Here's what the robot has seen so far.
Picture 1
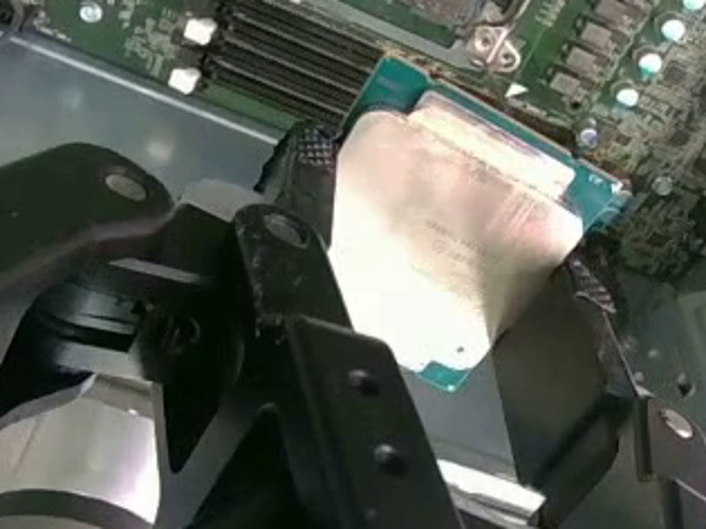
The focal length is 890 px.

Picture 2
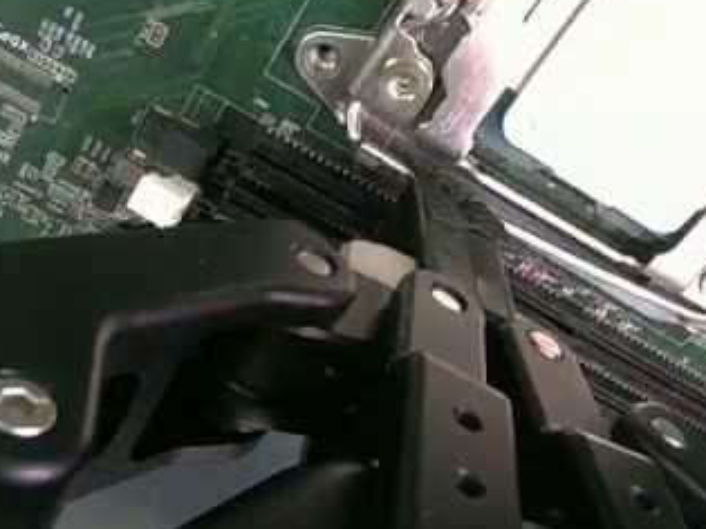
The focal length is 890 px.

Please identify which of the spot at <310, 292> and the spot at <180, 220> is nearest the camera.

The spot at <310, 292>

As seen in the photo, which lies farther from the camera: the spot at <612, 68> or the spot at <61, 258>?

The spot at <612, 68>

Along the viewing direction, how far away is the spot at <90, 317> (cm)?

8.3 centimeters

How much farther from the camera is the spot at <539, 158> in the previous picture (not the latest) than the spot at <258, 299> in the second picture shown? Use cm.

4.3 centimeters

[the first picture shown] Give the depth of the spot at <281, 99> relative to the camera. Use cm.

34.1 centimeters

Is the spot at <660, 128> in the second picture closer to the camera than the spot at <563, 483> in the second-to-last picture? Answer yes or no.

No

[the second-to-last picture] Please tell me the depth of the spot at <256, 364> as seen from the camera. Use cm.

9.4 centimeters

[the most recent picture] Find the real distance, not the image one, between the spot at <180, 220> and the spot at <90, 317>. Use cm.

6.6 centimeters

